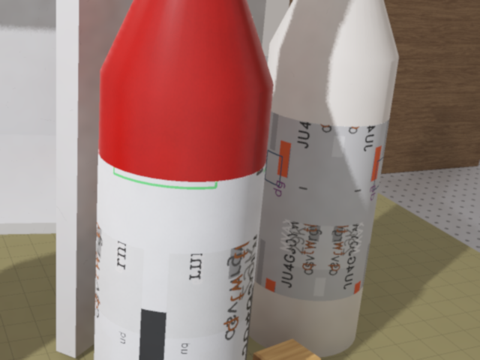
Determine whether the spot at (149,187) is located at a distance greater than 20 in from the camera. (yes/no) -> No
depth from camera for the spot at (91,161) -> Measured from the camera, the spot at (91,161) is 15.7 in away.
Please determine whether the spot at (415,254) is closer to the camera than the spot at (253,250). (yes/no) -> No
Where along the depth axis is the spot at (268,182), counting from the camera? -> The spot at (268,182) is at a depth of 17.0 in.
